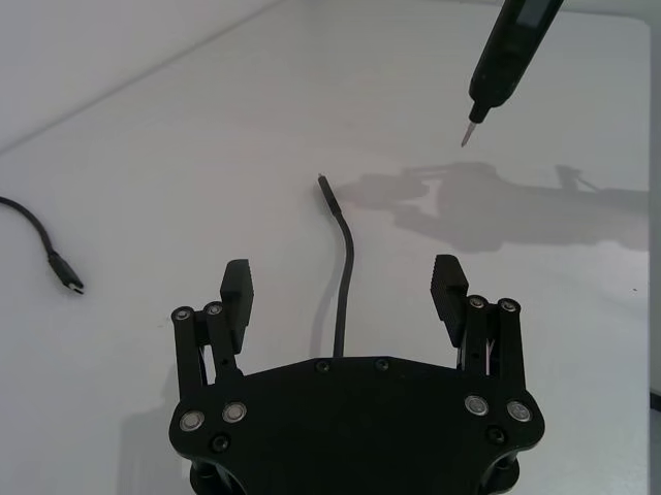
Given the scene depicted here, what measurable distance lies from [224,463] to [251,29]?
24.52 inches

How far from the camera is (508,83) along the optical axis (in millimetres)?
235

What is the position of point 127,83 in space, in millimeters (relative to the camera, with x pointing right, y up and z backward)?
(-241, 199, -482)

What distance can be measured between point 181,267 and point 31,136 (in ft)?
0.86

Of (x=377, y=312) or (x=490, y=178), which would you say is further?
(x=490, y=178)

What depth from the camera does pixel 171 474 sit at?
0.627 feet

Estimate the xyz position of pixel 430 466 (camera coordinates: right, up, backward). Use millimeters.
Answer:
(22, -48, -88)

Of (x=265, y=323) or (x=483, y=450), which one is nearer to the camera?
(x=483, y=450)

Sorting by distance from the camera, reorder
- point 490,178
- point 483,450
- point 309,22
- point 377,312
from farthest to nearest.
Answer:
point 309,22, point 490,178, point 377,312, point 483,450

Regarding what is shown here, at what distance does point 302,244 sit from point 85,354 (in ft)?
0.49

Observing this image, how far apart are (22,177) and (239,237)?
0.719 ft

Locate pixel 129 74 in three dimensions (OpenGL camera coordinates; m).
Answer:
(-0.243, 0.212, -0.489)

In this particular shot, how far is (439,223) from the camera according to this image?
0.29 meters

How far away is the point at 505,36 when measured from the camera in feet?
0.71

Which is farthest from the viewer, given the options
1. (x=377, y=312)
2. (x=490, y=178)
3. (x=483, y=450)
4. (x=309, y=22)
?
(x=309, y=22)

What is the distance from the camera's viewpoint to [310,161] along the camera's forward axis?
0.35 m

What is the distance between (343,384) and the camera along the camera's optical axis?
4.33 inches

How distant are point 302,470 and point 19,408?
21.2 centimetres

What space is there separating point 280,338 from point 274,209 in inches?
4.40

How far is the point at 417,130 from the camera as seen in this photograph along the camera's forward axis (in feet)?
1.23

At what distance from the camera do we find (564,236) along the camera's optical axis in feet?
0.89

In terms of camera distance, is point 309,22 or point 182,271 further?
point 309,22

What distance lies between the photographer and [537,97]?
0.40 metres
